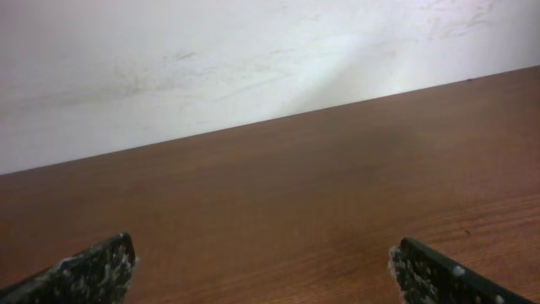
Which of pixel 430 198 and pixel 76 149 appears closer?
pixel 430 198

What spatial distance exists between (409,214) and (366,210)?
50 mm

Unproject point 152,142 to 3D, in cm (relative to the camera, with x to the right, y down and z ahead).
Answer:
(-26.6, -2.3, 61.4)

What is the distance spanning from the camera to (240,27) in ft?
1.77

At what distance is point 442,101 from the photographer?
1.950 feet

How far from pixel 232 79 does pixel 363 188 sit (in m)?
0.36

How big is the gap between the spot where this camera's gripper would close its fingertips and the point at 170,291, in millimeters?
243

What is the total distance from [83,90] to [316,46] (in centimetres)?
48.5

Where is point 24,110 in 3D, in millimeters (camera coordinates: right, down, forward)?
(-489, -84, 537)

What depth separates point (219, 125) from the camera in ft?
2.05

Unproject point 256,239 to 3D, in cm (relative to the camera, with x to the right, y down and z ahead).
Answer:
(-1.8, 10.5, 33.1)

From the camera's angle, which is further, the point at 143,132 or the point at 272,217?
the point at 143,132

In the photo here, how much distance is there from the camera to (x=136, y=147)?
2.010 ft

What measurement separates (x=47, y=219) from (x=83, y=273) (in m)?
0.47

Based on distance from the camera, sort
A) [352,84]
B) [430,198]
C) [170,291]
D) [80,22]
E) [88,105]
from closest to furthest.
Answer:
[170,291] → [430,198] → [80,22] → [88,105] → [352,84]

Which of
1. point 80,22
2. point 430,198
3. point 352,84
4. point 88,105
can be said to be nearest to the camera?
point 430,198

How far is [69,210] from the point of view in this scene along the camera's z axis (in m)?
0.43

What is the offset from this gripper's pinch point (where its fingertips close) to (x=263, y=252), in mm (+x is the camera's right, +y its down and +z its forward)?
(-7, 80, 218)

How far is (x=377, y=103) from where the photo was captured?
63.6cm

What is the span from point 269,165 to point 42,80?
0.47m

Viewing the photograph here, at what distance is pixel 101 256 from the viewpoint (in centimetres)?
7.5

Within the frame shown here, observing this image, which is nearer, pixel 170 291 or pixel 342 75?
pixel 170 291

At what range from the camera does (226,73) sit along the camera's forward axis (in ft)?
1.88

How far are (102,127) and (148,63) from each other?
0.17 meters

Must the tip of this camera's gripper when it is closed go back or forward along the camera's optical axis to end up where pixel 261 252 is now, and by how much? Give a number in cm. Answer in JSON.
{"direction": "forward", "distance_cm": 21.8}

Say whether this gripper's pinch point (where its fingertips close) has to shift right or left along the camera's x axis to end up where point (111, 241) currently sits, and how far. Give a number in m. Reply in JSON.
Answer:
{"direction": "left", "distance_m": 0.047}

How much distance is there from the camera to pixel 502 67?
27.08 inches
